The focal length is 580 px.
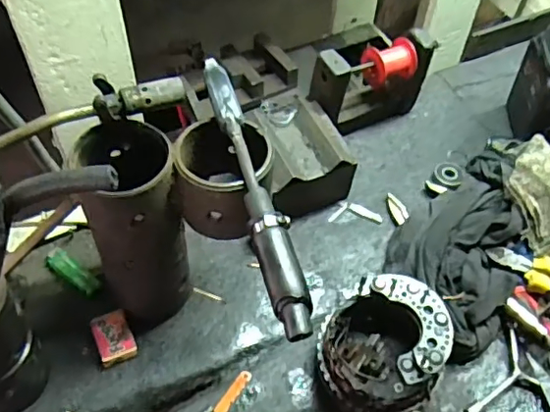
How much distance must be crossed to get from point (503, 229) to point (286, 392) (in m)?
0.305

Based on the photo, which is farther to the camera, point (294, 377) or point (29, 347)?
point (294, 377)

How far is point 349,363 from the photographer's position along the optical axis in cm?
54.6

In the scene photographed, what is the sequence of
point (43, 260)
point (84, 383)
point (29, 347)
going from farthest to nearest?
point (43, 260) → point (84, 383) → point (29, 347)

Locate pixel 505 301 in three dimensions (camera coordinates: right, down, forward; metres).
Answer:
(0.260, 0.108, 0.653)

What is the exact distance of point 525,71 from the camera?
821 millimetres

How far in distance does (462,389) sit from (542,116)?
1.233 feet

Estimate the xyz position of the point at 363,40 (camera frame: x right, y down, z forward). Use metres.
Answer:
(0.206, -0.384, 1.340)

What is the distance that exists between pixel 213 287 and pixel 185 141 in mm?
215

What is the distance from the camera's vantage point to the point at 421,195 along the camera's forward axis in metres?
0.777

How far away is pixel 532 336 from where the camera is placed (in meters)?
0.646

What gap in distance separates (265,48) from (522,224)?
609 mm

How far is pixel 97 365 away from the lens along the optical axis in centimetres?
62.5

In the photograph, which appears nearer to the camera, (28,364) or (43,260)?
(28,364)

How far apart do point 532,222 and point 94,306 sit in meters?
0.508

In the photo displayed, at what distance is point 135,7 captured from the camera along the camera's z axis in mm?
1983

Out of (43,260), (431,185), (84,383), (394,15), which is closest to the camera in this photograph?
(84,383)

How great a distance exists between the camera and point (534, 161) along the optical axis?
675 mm

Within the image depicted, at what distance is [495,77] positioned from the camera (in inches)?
37.34

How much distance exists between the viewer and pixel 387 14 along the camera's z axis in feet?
6.511

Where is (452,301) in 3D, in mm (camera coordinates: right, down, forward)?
(196, 106, 638)

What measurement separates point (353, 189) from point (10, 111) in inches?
17.05

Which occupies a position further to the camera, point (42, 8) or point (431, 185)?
point (431, 185)
